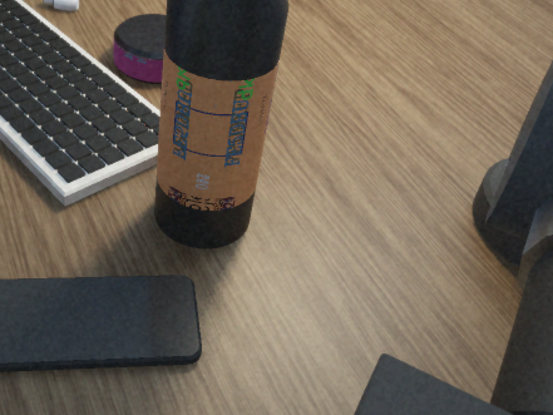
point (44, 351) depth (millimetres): 432
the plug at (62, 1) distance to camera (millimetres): 743
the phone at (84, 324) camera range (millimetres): 452
